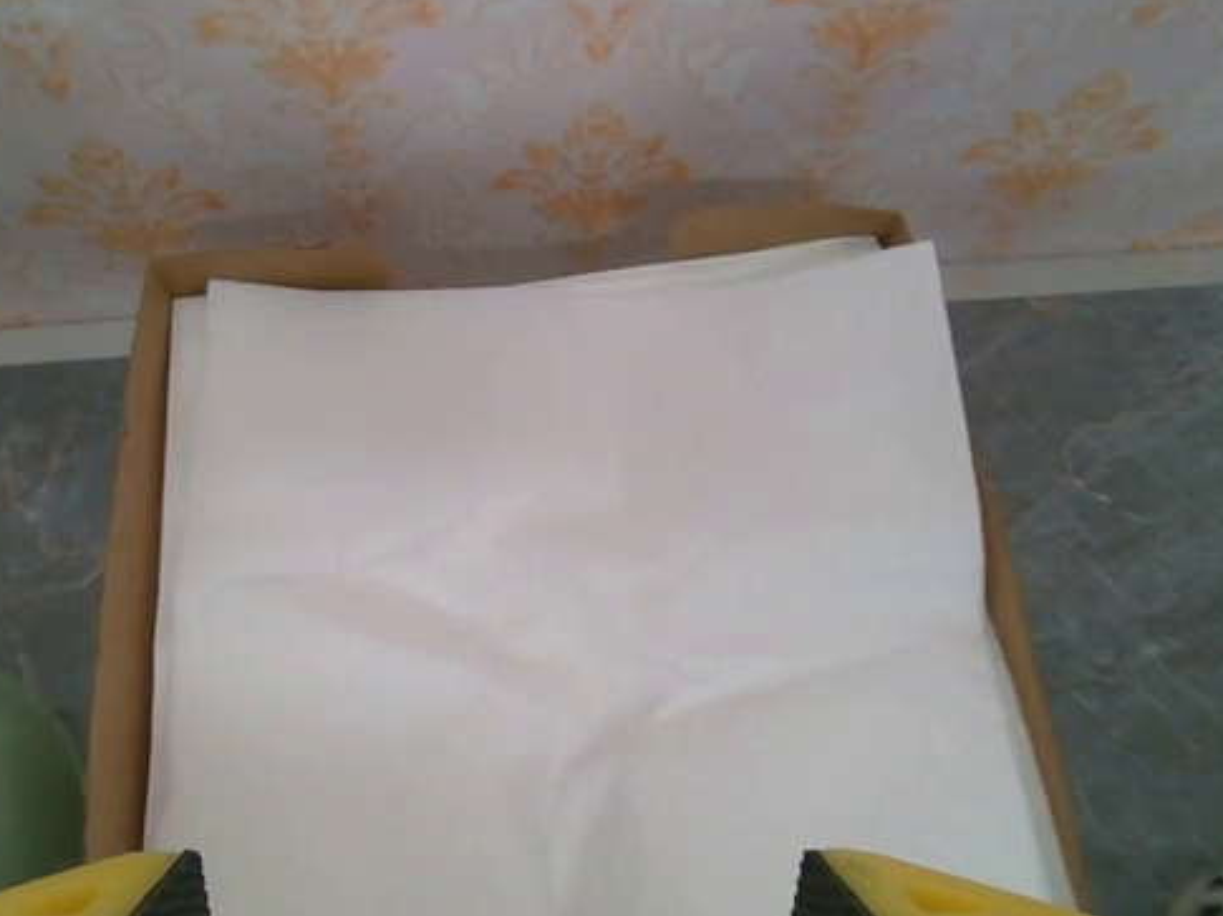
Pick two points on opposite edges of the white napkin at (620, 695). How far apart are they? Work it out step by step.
Real span ≈ 20.0 cm
Edge pixels: (154, 726), (1005, 670)
Span in the image = √((1005 - 154)² + (726 - 670)²) = 853 px
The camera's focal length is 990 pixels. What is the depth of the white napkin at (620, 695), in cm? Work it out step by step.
Distance from the camera = focal length · real span / span in the image = 990 · 20.0 / 853 = 23.2 cm
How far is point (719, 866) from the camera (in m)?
0.21
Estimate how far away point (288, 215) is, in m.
0.31
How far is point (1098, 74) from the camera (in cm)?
27.4
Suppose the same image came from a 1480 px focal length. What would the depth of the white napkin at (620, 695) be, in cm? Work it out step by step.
Distance from the camera = focal length · real span / span in the image = 1480 · 20.0 / 853 = 34.7 cm
